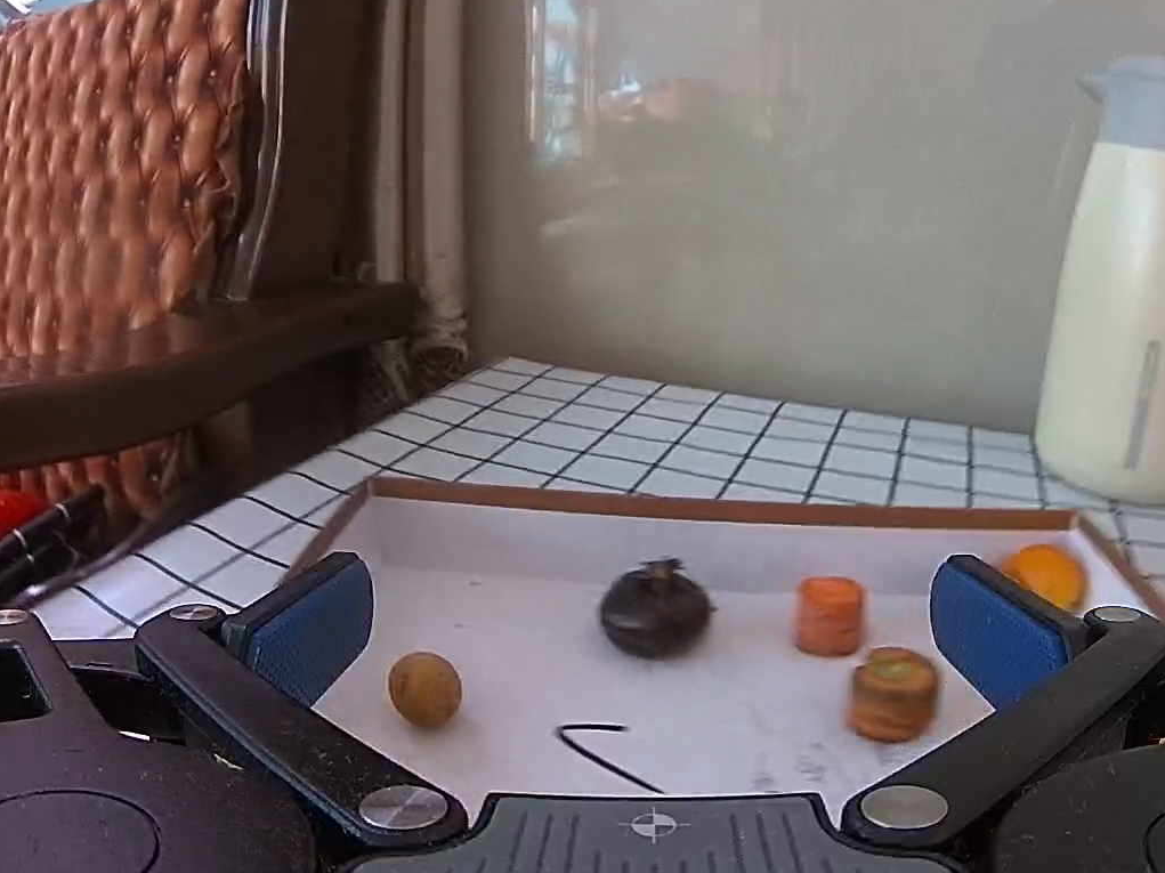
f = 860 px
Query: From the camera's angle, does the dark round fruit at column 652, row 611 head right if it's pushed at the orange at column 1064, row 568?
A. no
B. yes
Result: B
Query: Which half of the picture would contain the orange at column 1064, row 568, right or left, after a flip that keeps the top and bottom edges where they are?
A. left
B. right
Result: A
